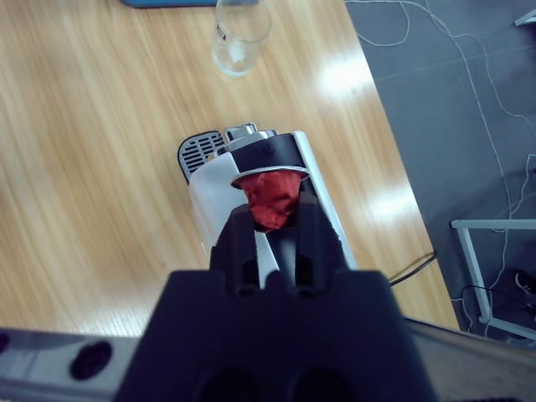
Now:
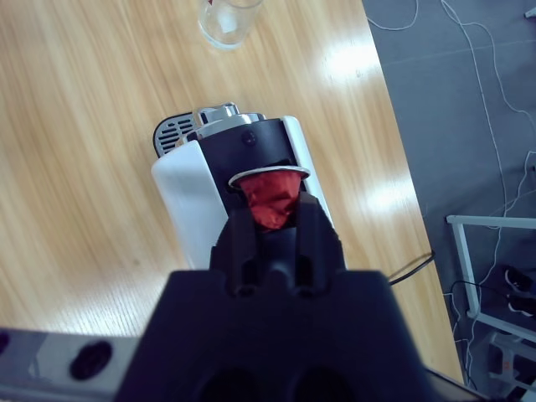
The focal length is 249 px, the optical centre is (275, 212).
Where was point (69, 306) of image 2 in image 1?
[104, 306]
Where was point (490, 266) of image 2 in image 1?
[499, 270]
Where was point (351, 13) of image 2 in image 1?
[345, 38]
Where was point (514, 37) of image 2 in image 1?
[506, 45]
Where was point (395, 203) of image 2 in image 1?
[396, 207]
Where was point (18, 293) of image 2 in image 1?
[58, 295]
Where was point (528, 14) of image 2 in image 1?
[517, 23]
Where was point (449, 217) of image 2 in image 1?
[453, 222]
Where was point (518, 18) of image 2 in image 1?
[508, 27]
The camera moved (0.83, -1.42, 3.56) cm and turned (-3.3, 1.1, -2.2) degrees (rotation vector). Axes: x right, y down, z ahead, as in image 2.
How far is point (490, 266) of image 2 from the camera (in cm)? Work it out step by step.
In image 1: (499, 270)
Lens distortion: small
Corrected for the turn = (499, 270) rotated by (3.3, -1.1, 2.2) degrees = (486, 262)
Shift in x = 486 - 490 = -4 px, too small to triangulate
Estimated depth ~ 176.8 cm
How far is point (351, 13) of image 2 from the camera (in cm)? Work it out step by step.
In image 1: (345, 38)
Lens distortion: small
Corrected for the turn = (345, 38) rotated by (3.3, -1.1, 2.2) degrees = (350, 20)
Shift in y = 20 - 13 = 7 px, too small to triangulate
Estimated depth ~ 40.7 cm
